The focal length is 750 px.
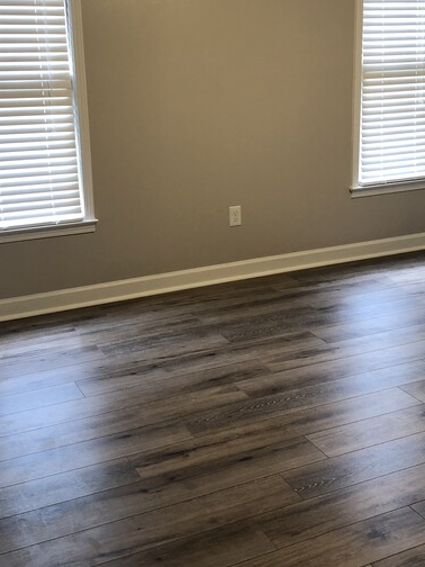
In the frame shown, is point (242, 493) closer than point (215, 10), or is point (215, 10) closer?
point (242, 493)

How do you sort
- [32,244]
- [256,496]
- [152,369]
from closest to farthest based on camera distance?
[256,496], [152,369], [32,244]

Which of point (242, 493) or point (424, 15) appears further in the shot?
point (424, 15)

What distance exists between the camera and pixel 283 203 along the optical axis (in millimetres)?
4754

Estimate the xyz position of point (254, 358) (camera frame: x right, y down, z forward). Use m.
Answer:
(0.20, 0.35, 3.60)

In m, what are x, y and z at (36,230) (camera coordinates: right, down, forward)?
(-0.97, -0.30, 4.13)

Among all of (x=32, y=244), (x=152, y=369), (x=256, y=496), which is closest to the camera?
(x=256, y=496)

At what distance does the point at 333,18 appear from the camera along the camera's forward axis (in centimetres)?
455

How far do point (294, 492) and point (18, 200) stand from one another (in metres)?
2.31

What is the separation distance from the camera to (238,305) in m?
4.30

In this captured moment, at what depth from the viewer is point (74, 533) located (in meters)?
2.38

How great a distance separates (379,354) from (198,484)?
132 centimetres

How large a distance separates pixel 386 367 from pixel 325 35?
222 centimetres

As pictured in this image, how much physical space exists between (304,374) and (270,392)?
9.1 inches

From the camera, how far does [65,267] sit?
4.28 metres

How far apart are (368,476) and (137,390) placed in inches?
43.7

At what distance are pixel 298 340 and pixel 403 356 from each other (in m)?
0.52

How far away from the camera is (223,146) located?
4474mm

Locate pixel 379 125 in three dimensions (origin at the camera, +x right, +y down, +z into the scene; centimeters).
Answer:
(111, -105, 492)

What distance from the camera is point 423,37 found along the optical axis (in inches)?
191

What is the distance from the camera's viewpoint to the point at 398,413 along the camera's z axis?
303 centimetres

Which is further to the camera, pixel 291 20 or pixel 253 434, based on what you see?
pixel 291 20

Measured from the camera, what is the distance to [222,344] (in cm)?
377
